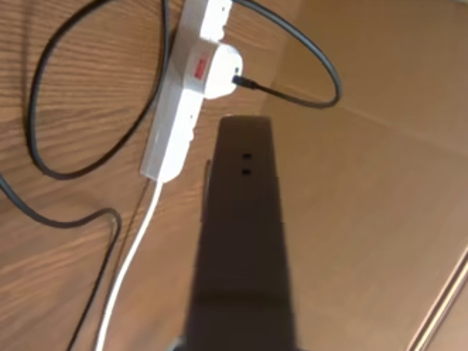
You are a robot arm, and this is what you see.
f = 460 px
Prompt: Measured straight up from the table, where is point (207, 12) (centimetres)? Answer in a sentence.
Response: It's 2.4 centimetres up.

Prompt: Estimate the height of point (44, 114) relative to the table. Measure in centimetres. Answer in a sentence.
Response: It's 0.0 centimetres up.

